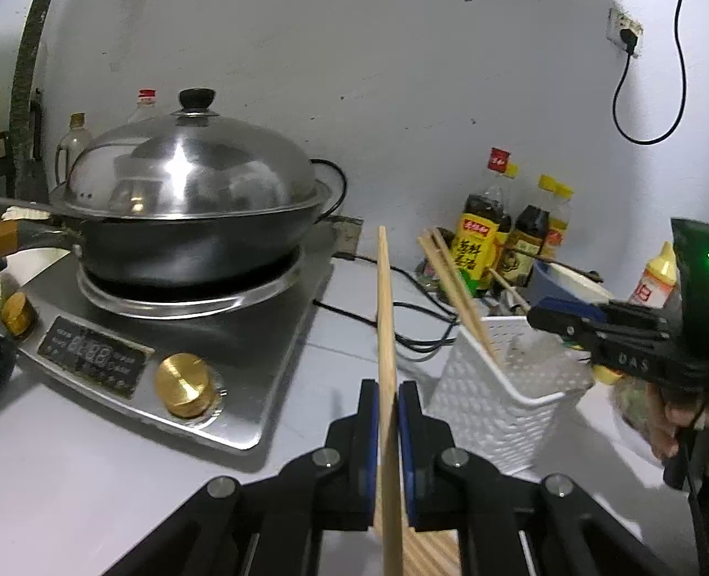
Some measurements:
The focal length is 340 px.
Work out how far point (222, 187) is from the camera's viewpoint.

About 253 mm from the camera.

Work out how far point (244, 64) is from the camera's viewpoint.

About 490 mm from the camera.

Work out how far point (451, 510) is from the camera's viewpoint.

About 62 mm from the camera.

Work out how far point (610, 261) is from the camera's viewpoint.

About 603 mm from the camera.

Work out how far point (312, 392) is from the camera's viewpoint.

About 329 mm from the camera.

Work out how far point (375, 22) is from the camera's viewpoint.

About 448 mm from the camera.

